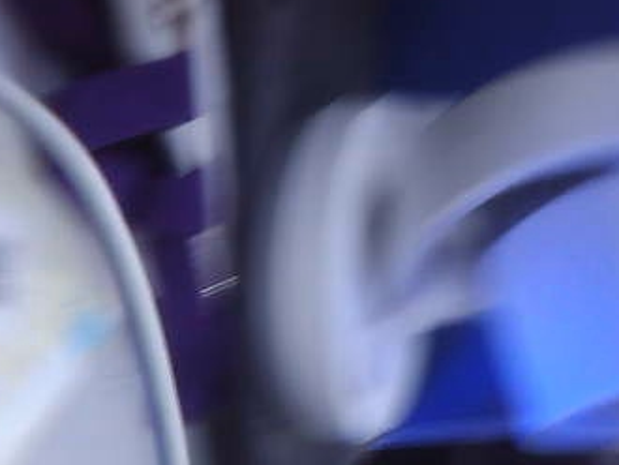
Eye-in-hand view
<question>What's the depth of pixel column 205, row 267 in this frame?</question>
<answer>about 452mm</answer>
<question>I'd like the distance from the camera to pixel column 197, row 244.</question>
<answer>about 443mm</answer>
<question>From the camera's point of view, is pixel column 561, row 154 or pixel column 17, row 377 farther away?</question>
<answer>pixel column 561, row 154</answer>
